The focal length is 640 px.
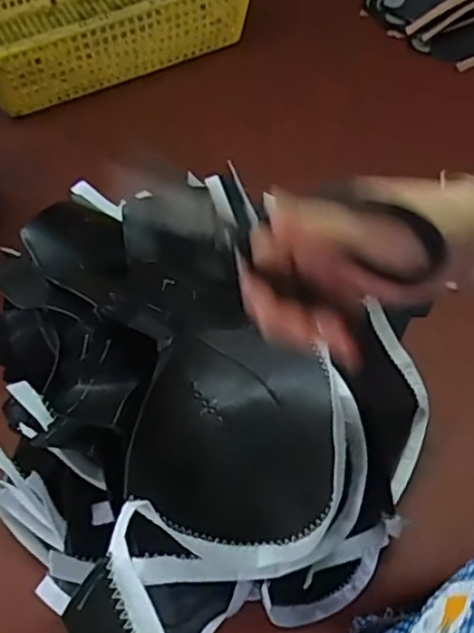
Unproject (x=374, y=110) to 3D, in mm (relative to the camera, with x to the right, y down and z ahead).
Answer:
(247, -372, 1165)

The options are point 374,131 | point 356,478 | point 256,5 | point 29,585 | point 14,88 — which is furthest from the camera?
point 374,131

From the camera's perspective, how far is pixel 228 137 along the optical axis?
1.19 meters

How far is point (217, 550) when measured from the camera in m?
0.44

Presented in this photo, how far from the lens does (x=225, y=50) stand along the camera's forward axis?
112.5 cm

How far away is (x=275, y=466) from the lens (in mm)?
444

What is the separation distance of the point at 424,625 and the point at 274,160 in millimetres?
1044

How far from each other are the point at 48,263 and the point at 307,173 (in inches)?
29.99

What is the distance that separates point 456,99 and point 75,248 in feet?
2.74

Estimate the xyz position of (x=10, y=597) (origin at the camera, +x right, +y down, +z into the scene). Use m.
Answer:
(-0.207, 0.256, 0.571)

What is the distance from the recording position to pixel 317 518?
42.7cm

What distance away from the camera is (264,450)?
1.471 feet

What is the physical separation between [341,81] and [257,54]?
0.509 ft

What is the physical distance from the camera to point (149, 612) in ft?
1.12

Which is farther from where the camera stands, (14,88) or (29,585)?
(14,88)

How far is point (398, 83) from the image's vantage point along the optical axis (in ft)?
3.67

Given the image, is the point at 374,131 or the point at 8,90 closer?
the point at 8,90

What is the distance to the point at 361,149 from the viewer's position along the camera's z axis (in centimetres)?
122.7

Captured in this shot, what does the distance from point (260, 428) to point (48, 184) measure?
2.157 feet

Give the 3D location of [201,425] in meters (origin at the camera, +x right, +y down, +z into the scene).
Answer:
(-0.025, 0.078, 0.453)

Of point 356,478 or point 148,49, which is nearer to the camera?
point 356,478

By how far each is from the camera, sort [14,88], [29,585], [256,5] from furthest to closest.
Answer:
1. [256,5]
2. [14,88]
3. [29,585]

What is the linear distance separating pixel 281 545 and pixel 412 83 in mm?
924
